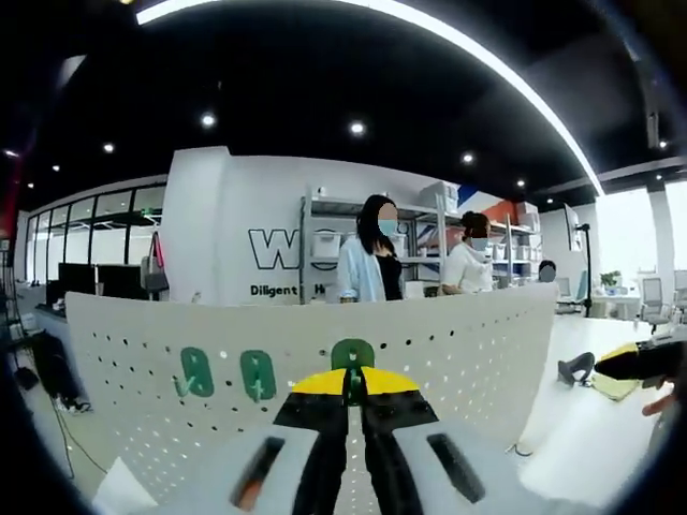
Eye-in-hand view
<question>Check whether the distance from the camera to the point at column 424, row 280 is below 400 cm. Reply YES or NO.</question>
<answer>YES</answer>
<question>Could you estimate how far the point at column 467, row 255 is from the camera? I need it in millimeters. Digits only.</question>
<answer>1437</answer>
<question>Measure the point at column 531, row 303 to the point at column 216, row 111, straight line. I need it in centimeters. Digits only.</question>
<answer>300.0</answer>
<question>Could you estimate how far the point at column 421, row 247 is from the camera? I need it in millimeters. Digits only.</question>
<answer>2934</answer>
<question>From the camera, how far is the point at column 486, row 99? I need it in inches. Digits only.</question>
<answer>65.9</answer>
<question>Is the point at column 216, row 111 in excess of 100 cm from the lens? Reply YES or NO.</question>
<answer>YES</answer>
